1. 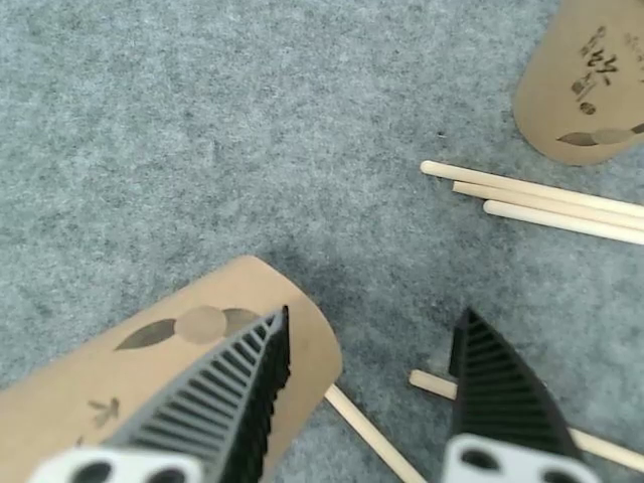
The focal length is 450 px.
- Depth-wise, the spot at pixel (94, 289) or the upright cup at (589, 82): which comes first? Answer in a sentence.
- Between the spot at pixel (94, 289) and the upright cup at (589, 82), the one more in the foreground is the upright cup at (589, 82).
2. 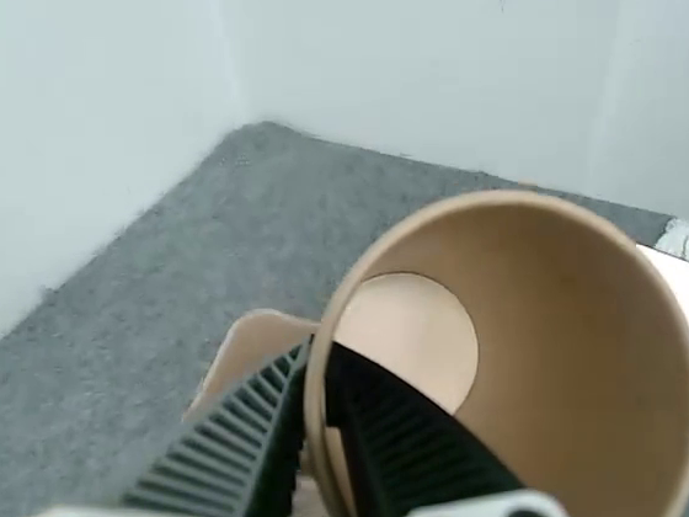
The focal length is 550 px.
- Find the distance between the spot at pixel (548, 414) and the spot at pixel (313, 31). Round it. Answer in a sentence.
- From the spot at pixel (548, 414) to the spot at pixel (313, 31) it is 57 centimeters.
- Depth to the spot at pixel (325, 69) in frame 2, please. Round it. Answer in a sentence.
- The camera is separated from the spot at pixel (325, 69) in frame 2 by 66 centimeters.
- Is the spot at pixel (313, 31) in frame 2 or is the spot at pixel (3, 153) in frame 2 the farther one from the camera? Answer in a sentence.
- Of the two, the spot at pixel (313, 31) in frame 2 and the spot at pixel (3, 153) in frame 2, the farther is the spot at pixel (313, 31) in frame 2.
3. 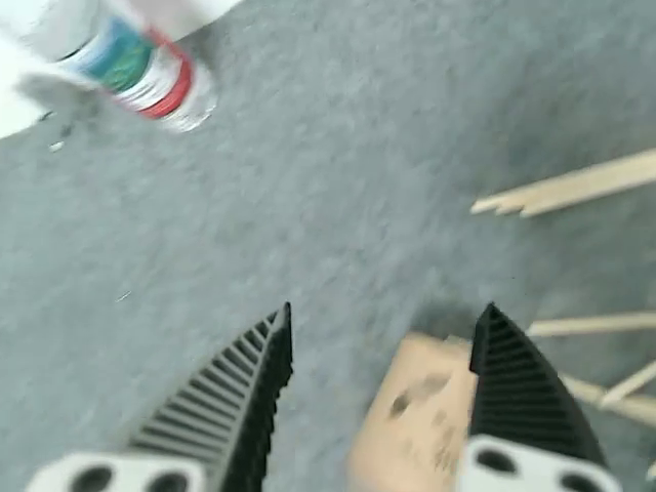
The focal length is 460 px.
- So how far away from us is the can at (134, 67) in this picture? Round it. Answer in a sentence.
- Relative to the camera, the can at (134, 67) sits at a depth of 32 centimeters.
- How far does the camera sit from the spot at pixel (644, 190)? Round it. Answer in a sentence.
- The camera is separated from the spot at pixel (644, 190) by 27 centimeters.
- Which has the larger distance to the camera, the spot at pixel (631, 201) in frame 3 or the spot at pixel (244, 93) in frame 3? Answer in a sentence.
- Between the spot at pixel (244, 93) in frame 3 and the spot at pixel (631, 201) in frame 3, the one that lies farther from the camera is the spot at pixel (244, 93) in frame 3.
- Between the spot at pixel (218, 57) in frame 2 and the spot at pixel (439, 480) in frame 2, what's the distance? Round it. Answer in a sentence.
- Measured in 3D, the distance from the spot at pixel (218, 57) in frame 2 to the spot at pixel (439, 480) in frame 2 is 69 centimeters.
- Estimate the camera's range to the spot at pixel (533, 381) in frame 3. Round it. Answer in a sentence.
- In camera coordinates, the spot at pixel (533, 381) in frame 3 has a depth of 9 centimeters.
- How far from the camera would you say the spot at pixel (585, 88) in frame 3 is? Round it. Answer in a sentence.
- Along the camera's viewing axis, the spot at pixel (585, 88) in frame 3 is 29 centimeters out.
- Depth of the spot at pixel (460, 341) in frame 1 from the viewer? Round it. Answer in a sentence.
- The estimated depth of the spot at pixel (460, 341) in frame 1 from the camera is 11 centimeters.
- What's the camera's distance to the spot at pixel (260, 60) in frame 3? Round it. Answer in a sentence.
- Seen from the camera, the spot at pixel (260, 60) in frame 3 lies at a depth of 37 centimeters.
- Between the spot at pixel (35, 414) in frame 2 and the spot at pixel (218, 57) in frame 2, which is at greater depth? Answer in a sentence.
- Of the spot at pixel (35, 414) in frame 2 and the spot at pixel (218, 57) in frame 2, the one sitting further away is the spot at pixel (218, 57) in frame 2.
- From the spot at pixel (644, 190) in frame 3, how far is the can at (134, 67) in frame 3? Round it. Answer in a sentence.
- The Euclidean distance from the spot at pixel (644, 190) in frame 3 to the can at (134, 67) in frame 3 measures 33 centimeters.
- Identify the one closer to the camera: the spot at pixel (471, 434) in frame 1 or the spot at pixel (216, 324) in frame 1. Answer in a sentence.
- The spot at pixel (471, 434) in frame 1 and the spot at pixel (216, 324) in frame 1 differ in depth, and the closer of them is the spot at pixel (471, 434) in frame 1.
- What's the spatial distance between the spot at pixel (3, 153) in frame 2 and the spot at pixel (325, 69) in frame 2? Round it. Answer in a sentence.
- Measured point to point, the spot at pixel (3, 153) in frame 2 and the spot at pixel (325, 69) in frame 2 are 35 centimeters apart.
